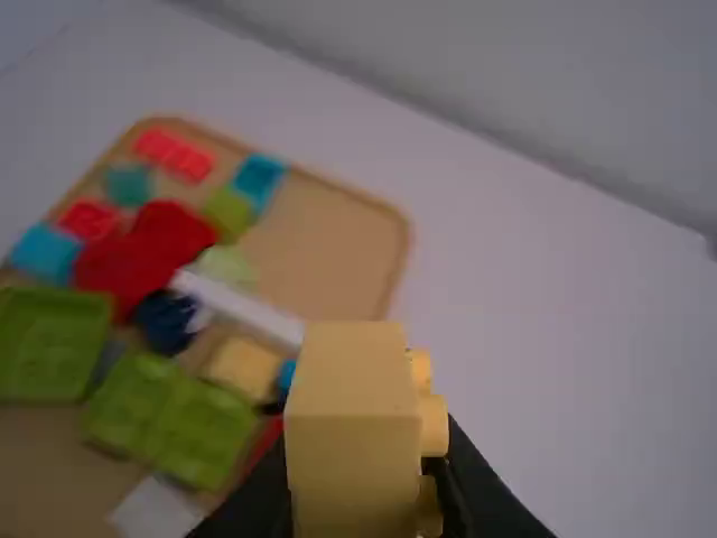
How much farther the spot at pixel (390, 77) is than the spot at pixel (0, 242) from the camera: 172 mm.
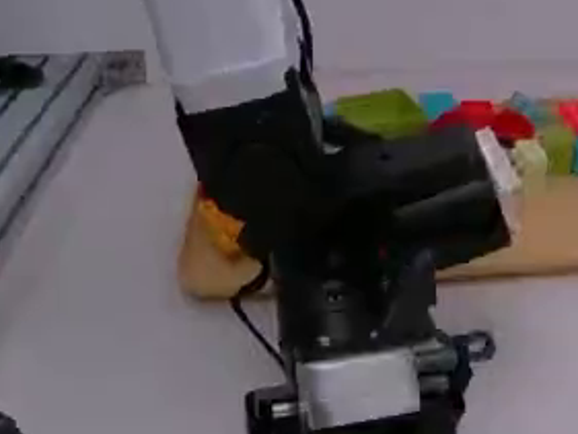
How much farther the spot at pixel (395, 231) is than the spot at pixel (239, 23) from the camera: 54 mm.
